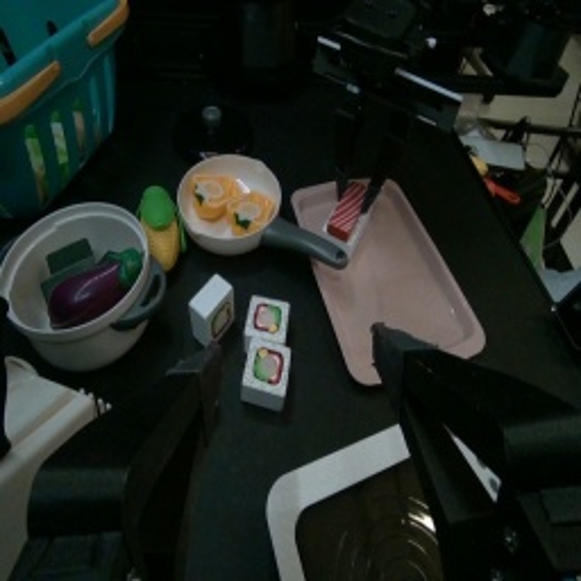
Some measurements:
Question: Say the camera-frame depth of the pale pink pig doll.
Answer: I can't find the pale pink pig doll in this picture.

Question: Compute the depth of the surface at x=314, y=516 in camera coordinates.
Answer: 26.7 centimeters

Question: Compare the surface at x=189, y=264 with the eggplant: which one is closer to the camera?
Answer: the eggplant

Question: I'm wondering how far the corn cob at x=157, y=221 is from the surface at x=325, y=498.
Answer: 25.3 centimeters

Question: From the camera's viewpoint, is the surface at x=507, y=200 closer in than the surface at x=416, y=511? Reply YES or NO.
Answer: NO

